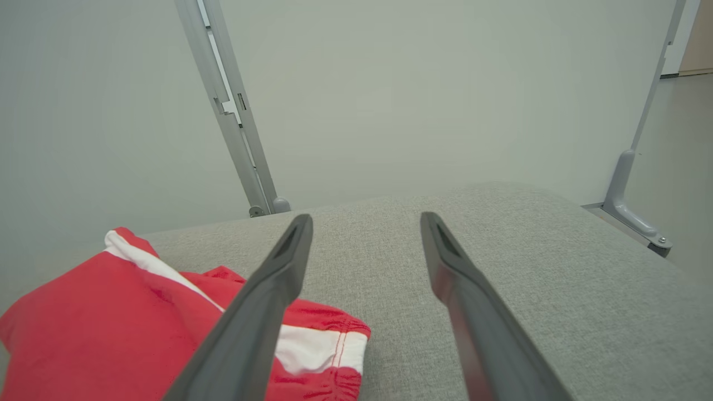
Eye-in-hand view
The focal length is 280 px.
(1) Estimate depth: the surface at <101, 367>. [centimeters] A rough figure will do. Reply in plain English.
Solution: From where the picture was taken, the surface at <101, 367> is about 16 centimeters away.
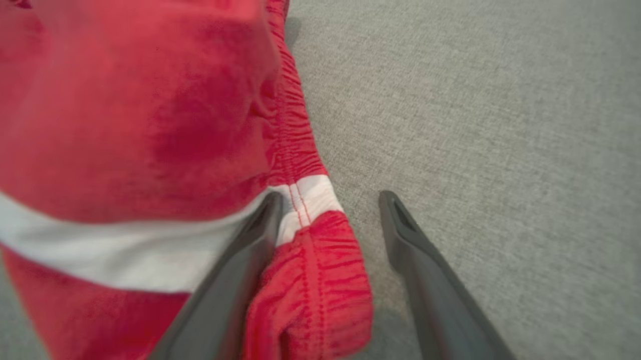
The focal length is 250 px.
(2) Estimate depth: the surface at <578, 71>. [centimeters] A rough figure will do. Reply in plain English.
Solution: From where the picture was taken, the surface at <578, 71> is about 11 centimeters away.
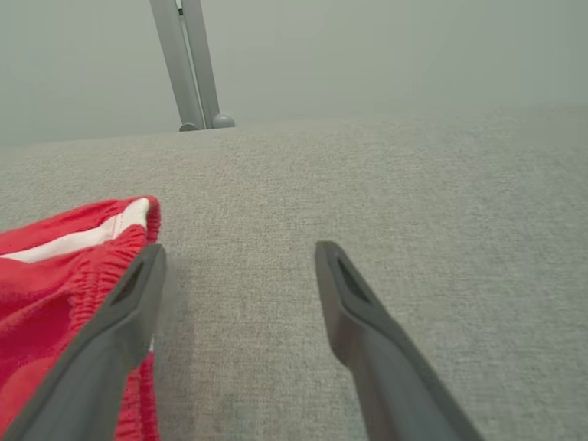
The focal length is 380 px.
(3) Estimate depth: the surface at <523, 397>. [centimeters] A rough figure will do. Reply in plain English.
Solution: From where the picture was taken, the surface at <523, 397> is about 15 centimeters away.
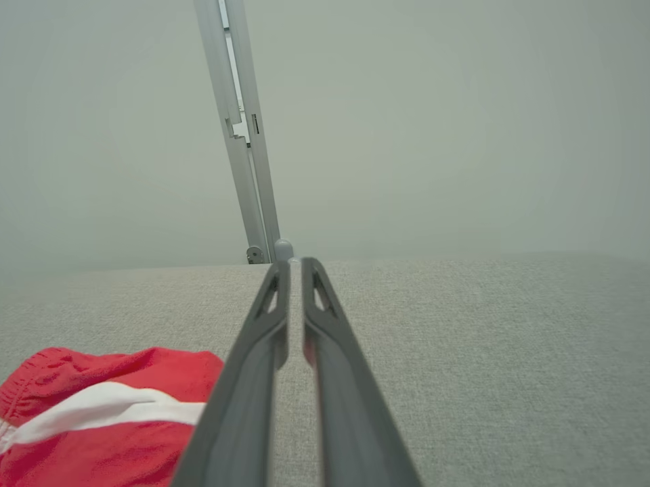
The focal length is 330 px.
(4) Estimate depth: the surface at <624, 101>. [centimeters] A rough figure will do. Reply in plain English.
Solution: From where the picture was taken, the surface at <624, 101> is about 56 centimeters away.
